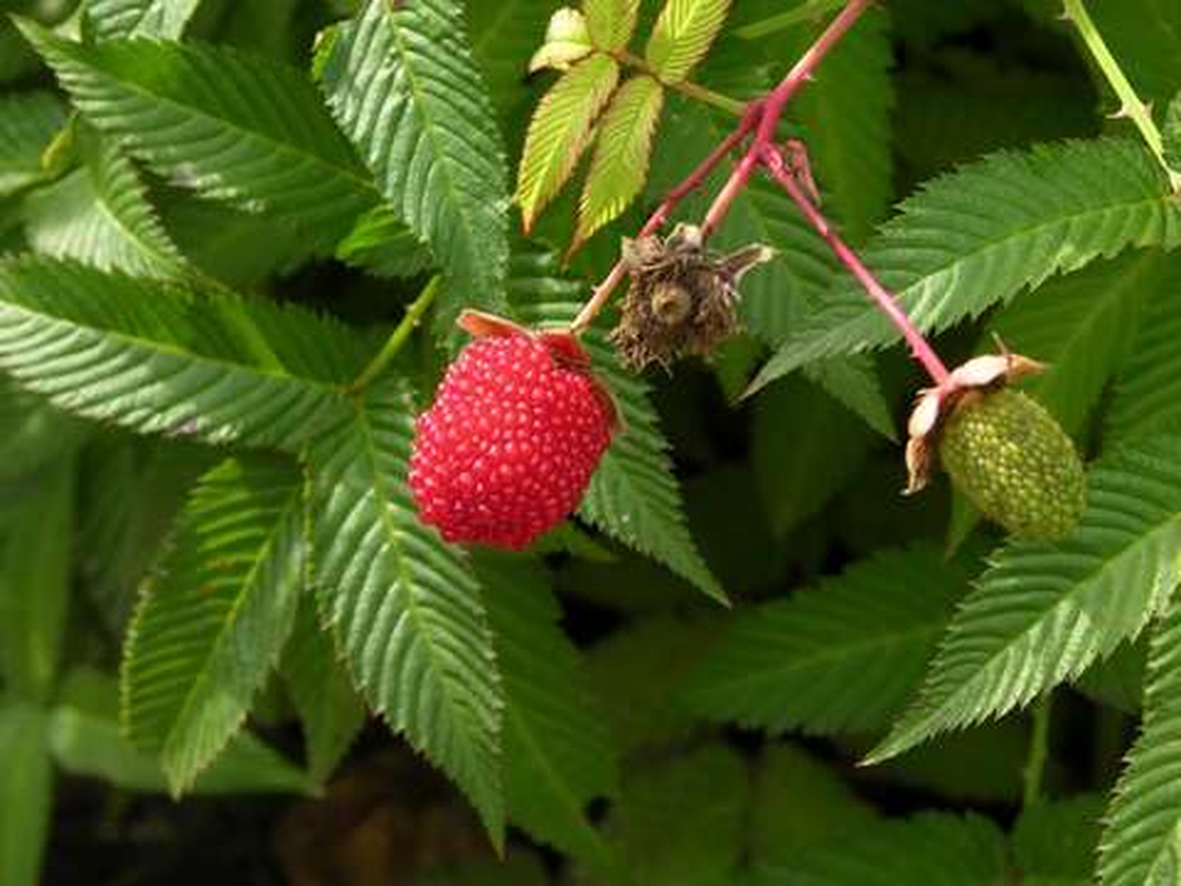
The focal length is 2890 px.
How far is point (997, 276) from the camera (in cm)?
31.7
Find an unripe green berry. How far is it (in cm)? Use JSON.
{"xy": [1014, 463], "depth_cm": 29.5}
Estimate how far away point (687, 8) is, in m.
0.319
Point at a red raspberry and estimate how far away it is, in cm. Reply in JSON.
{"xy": [510, 436], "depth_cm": 30.3}
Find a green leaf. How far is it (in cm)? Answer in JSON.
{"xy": [407, 599], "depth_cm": 35.0}
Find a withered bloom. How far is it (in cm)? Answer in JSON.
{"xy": [680, 296], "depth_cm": 30.2}
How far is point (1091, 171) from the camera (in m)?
0.326
